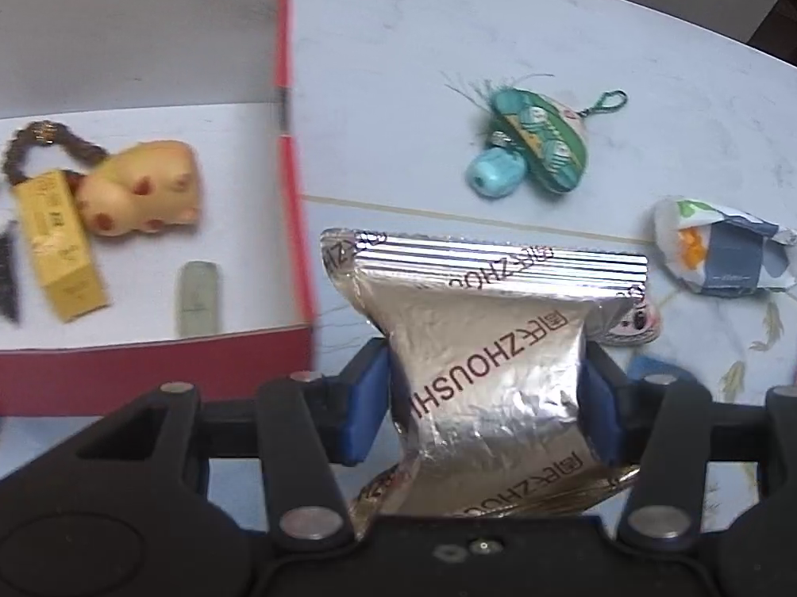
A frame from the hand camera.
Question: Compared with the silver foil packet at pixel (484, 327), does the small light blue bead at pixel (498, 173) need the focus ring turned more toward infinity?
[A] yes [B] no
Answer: [A] yes

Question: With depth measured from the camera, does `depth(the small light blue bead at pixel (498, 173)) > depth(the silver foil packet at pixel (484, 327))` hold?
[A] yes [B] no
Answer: [A] yes

